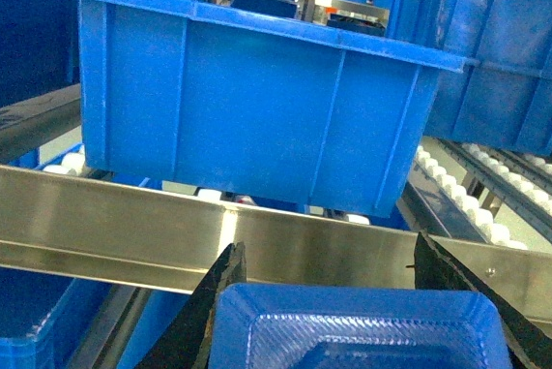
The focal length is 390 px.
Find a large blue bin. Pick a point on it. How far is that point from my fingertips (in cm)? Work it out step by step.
Where the fingertips would meet: pixel (327, 257), depth ≈ 10.0 cm
Large blue bin: pixel (288, 110), depth ≈ 34.7 cm
Ahead = object depth − fingertip depth = 34.7 − 10.0 = 24.7 cm
Right of the fingertips ≈ -1.3 cm
Down from the fingertips ≈ -7.3 cm
Distance = √(ahead² + right² + down²) = √(24.7² + (-1.3)² + (-7.3)²) = 25.8 cm
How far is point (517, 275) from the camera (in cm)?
35.0
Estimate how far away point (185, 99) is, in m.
0.343
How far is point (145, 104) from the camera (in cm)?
34.4
